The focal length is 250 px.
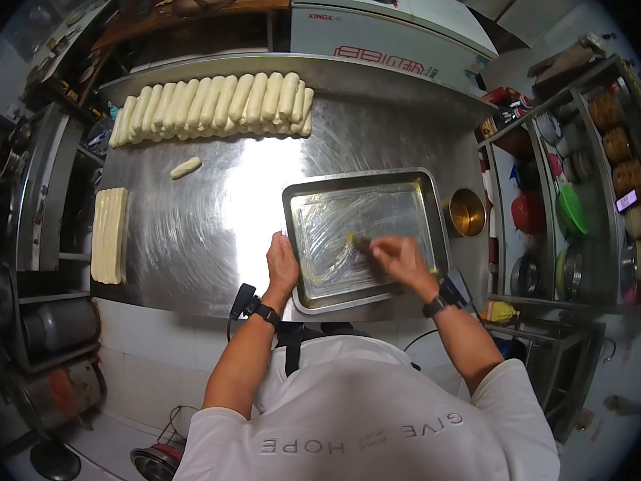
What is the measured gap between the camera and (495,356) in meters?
0.288

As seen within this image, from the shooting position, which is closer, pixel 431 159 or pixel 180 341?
pixel 431 159

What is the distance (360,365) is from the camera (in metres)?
0.358

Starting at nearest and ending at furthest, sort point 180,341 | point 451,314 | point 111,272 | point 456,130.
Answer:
point 451,314
point 111,272
point 456,130
point 180,341

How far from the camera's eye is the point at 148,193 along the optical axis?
529 millimetres

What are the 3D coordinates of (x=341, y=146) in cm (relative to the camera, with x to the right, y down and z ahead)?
(5.5, -24.2, 60.1)

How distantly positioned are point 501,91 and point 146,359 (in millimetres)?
3337

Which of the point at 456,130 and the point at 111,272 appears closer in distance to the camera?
the point at 111,272

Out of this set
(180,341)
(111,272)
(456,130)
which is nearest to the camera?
(111,272)

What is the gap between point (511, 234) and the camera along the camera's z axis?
53.19 inches

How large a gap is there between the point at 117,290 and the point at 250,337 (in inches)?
56.66

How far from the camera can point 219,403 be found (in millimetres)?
280

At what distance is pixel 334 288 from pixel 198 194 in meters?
0.401

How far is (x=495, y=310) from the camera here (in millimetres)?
1219

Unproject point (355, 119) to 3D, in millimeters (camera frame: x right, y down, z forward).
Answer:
(97, -330, 611)

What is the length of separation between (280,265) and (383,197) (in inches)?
12.11

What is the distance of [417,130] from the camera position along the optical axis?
62.9cm

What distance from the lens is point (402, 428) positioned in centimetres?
19.1

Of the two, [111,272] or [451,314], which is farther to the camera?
[111,272]

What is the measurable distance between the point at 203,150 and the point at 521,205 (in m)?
1.918

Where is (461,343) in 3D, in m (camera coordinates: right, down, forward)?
(0.231, 0.164, 0.327)

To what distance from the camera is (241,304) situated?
416 mm

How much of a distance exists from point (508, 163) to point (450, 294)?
1.711m
